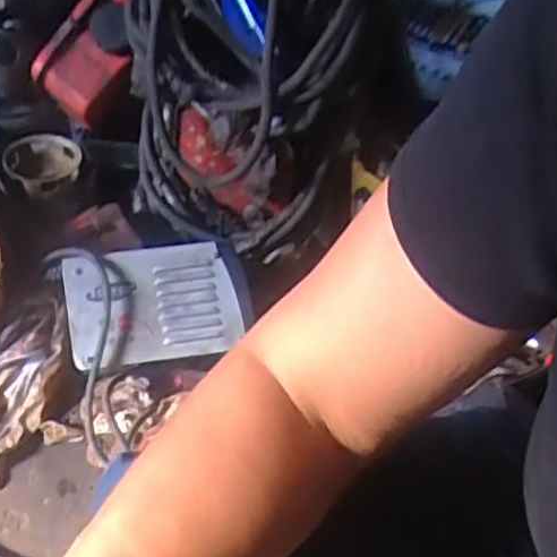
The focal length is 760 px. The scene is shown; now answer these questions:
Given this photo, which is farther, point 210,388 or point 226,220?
point 226,220

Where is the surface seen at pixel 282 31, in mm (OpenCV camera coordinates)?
(3, -276, 884)

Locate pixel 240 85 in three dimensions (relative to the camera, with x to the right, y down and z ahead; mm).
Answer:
(-45, -221, 897)

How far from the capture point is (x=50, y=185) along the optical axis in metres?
1.025

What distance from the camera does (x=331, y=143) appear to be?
969 mm

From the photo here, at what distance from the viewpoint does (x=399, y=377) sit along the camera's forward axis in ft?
0.968

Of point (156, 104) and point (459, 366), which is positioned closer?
point (459, 366)

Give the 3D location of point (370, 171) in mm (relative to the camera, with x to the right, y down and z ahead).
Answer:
(118, -136, 1010)

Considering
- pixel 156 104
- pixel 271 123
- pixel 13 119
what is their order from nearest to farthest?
pixel 271 123, pixel 156 104, pixel 13 119

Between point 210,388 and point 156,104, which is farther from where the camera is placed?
point 156,104

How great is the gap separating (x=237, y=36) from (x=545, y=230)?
29.14 inches

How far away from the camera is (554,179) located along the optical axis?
8.77 inches

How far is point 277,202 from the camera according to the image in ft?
3.294

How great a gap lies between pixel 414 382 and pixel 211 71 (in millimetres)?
698

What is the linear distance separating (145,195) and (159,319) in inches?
9.03

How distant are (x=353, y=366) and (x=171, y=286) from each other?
64.0 centimetres

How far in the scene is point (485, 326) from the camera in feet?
0.899

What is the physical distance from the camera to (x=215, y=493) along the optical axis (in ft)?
0.962

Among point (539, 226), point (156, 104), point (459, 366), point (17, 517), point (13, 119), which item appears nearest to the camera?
point (539, 226)

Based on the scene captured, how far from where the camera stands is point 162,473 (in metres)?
0.297

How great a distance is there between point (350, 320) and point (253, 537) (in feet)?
0.315

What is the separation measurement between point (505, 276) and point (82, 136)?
95.6 centimetres

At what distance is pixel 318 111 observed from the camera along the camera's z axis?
0.897m
